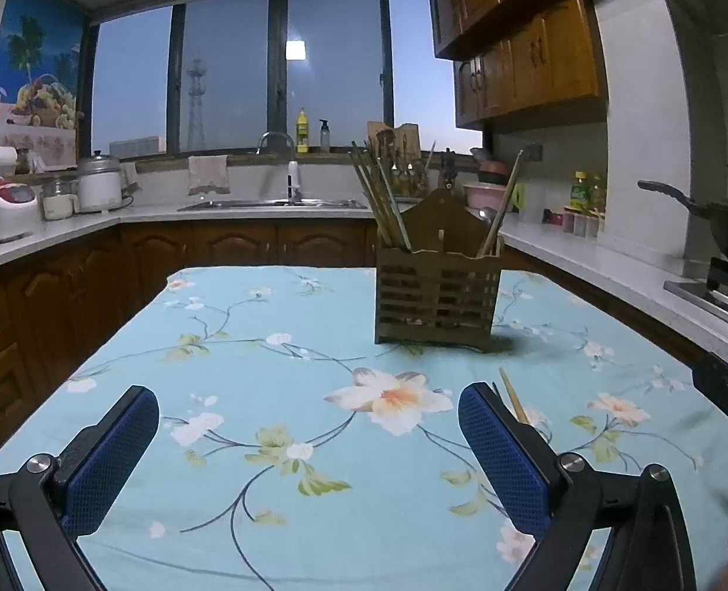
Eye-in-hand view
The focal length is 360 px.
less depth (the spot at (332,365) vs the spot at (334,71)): The spot at (332,365).
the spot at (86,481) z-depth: 0.2 feet.
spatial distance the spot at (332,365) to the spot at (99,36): 9.0 feet.
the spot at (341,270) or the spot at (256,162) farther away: The spot at (256,162).
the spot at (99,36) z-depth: 4.9 feet.
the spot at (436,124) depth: 6.6 feet.
